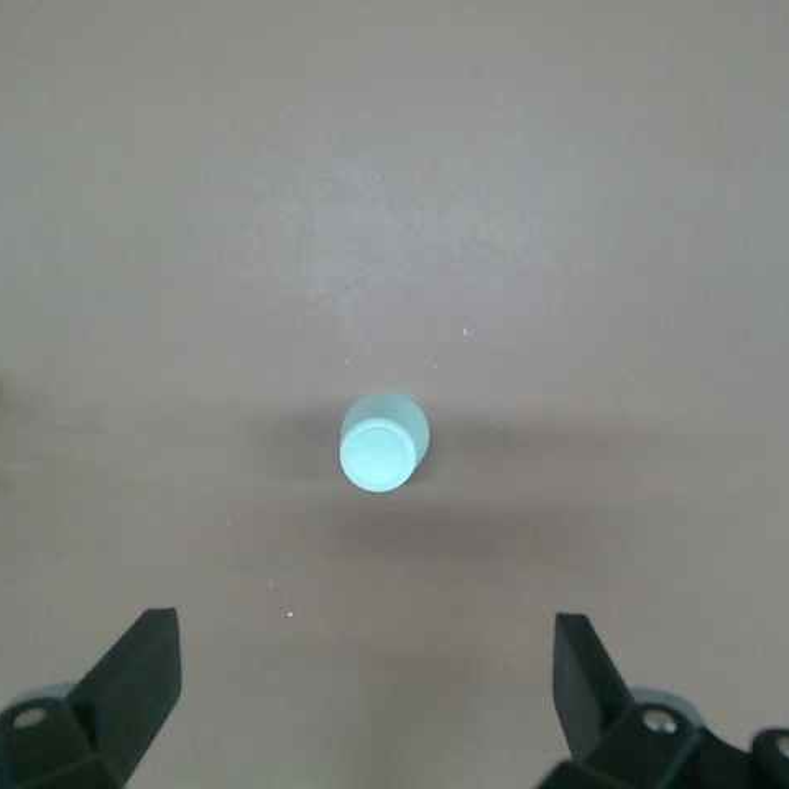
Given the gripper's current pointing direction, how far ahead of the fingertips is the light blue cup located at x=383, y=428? 0.31 m
